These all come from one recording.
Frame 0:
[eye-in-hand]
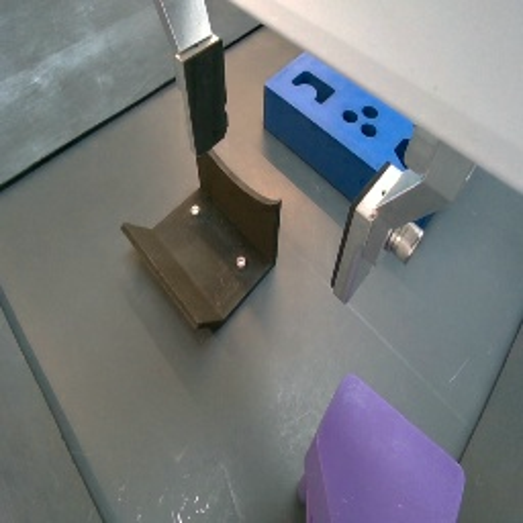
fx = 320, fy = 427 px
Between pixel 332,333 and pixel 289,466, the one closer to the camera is pixel 289,466.
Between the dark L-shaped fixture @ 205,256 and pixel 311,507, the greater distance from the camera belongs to the dark L-shaped fixture @ 205,256.
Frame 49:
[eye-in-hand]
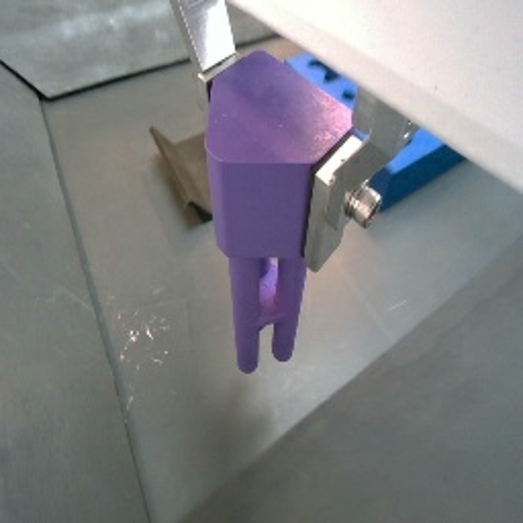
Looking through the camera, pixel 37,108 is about 461 mm away.
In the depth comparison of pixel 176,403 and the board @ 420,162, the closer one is pixel 176,403.
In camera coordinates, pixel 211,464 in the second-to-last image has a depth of 260 mm.
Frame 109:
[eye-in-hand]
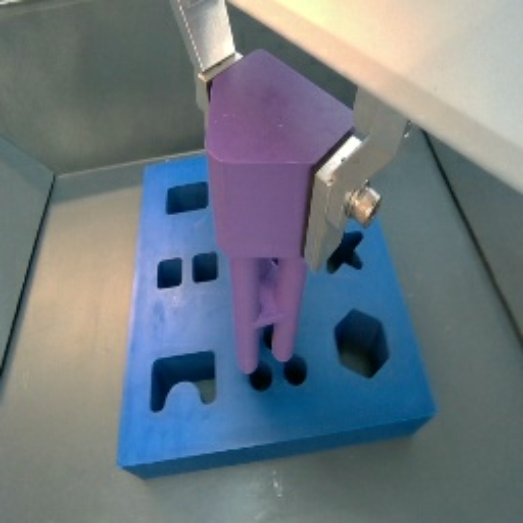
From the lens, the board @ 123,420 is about 235 mm away.
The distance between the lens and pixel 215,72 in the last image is 134 mm.
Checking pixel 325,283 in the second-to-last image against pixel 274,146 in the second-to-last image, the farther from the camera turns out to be pixel 325,283 in the second-to-last image.
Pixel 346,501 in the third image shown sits 247 mm from the camera.
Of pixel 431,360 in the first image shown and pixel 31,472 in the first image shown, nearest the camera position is pixel 31,472 in the first image shown.
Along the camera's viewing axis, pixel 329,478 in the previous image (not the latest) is 206 mm out.
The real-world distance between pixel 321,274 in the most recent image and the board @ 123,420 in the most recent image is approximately 179 mm.
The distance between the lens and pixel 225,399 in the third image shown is 237 mm.
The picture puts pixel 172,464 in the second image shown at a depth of 260 mm.
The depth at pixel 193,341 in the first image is 306 mm.
